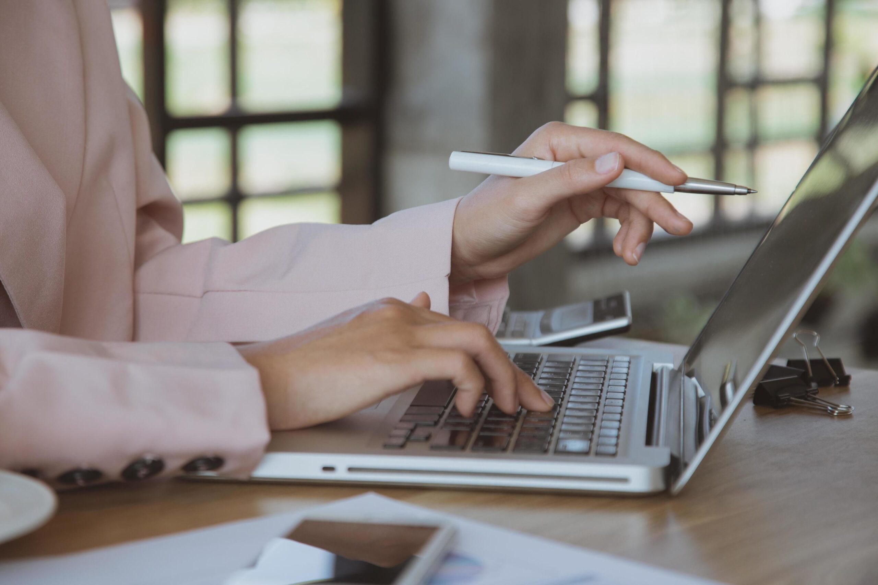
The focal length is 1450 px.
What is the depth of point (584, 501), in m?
0.565
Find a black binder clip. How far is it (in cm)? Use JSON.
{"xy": [794, 392], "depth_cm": 69.8}
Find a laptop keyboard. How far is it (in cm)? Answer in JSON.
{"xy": [528, 425], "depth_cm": 60.9}
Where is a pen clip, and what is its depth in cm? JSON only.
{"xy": [501, 154], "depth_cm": 76.5}
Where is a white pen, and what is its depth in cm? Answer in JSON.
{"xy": [621, 182], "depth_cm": 71.9}
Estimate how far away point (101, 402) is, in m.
0.563
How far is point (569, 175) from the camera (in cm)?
70.8
